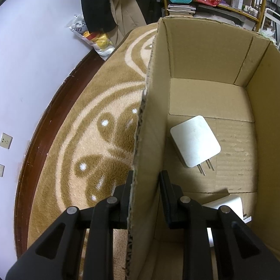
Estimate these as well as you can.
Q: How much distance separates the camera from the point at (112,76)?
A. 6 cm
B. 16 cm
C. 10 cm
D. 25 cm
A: D
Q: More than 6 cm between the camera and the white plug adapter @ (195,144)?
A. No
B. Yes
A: B
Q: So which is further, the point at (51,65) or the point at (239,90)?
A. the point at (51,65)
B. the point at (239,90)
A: A
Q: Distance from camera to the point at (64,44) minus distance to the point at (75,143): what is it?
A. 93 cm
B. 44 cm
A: B
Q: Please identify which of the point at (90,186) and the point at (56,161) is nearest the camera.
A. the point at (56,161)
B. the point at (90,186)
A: B
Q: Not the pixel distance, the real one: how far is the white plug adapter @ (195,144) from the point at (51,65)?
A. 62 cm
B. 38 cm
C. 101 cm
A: C
